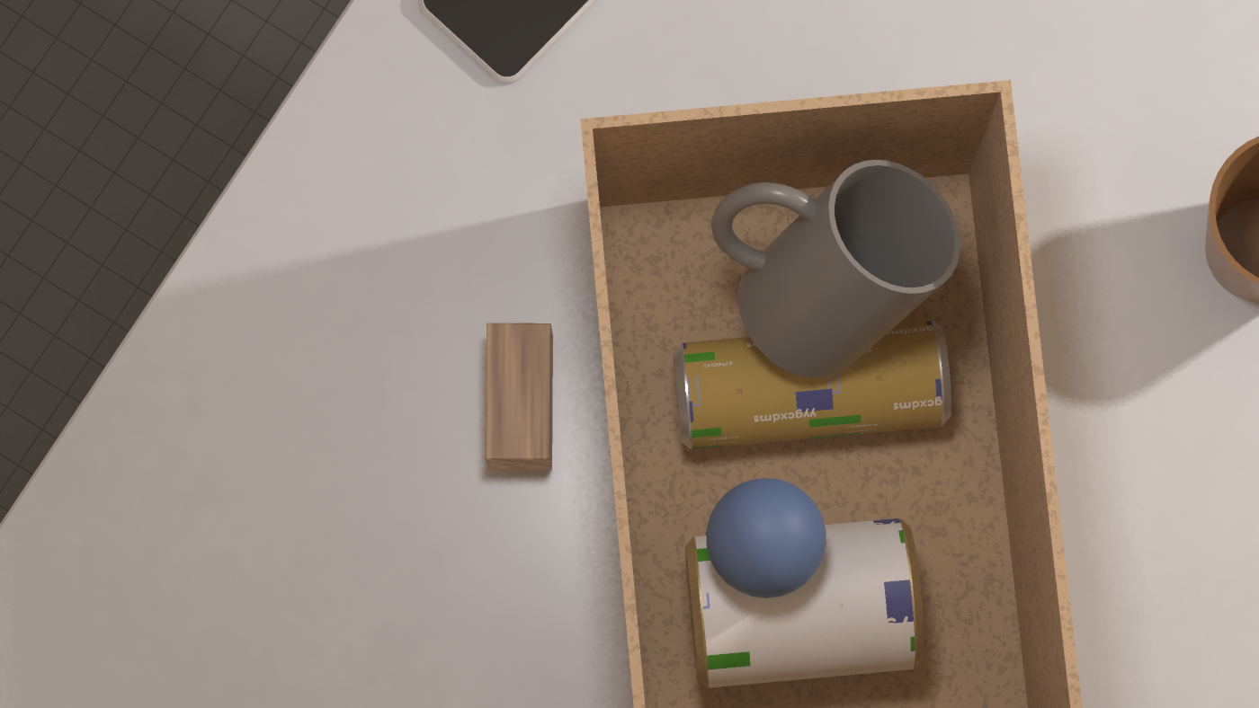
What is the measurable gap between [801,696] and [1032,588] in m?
0.14

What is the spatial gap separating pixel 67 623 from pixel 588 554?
0.26m

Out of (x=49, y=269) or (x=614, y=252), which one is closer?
(x=614, y=252)

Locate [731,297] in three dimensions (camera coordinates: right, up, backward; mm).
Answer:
(52, 29, -1725)

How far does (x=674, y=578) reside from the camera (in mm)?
1701

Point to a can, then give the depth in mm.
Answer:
(815, 619), 1624 mm

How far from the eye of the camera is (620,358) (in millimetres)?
1720

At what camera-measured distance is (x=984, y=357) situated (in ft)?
5.64

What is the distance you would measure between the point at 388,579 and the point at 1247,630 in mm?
430

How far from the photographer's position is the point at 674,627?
169.6 centimetres

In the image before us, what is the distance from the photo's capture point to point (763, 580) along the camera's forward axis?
1.58 m

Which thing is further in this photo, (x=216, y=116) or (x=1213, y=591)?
(x=216, y=116)

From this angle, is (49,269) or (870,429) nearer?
(870,429)

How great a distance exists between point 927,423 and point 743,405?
3.68 inches

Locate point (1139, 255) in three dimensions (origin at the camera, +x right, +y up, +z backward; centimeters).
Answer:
(26.0, 5.0, -173.0)

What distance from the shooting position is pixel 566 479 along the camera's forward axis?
1.71 metres

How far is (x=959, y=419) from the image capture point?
67.46 inches

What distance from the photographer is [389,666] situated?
5.568 ft
